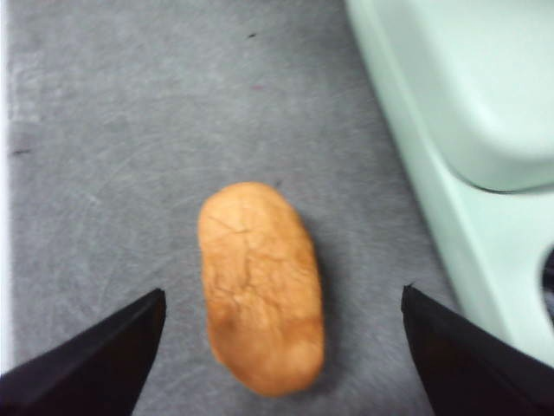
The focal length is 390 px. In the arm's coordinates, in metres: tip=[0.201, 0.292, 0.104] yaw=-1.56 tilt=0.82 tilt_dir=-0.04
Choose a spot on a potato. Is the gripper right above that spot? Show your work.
Potato: pixel (262, 286)
Going straight down, the gripper lands at: (280, 319)
Offset right in the image ≈ -0.008 m
Offset up in the image ≈ 0.012 m
Image right, in the arm's axes = (cos(yaw), sin(yaw)) = (cos(-1.56), sin(-1.56)) = (0.011, -1.000)
Image up, in the arm's axes = (-sin(yaw), cos(yaw)) = (1.000, 0.011)
Move = offset right × image right + offset up × image up = -0.008 × (0.011, -1.000) + 0.012 × (1.000, 0.011) = (0.012, 0.008) m
New position = tip + move = (0.201, 0.292) + (0.012, 0.008) = (0.213, 0.300) m
Length of the move = √(0.012² + 0.008²) = 0.014 m
Lined up (within 0.02 m)? 0.014 < 0.02, so yes
